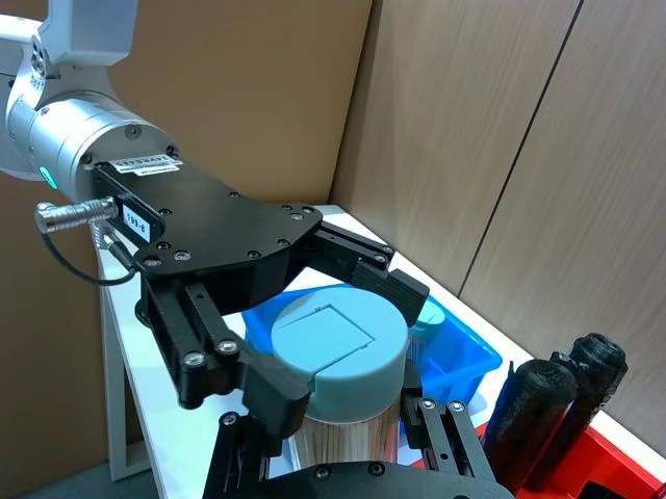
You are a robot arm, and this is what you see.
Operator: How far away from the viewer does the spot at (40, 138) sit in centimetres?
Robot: 20.2
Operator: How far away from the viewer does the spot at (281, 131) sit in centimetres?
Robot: 79.6
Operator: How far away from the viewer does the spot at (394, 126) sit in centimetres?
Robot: 76.3
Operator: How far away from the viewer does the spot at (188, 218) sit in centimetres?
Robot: 16.3
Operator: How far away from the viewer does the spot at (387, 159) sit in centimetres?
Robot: 78.9
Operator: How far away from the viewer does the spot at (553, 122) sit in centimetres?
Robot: 53.0
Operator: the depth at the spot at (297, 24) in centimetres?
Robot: 70.7
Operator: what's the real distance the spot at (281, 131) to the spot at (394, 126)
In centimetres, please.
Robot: 21.8
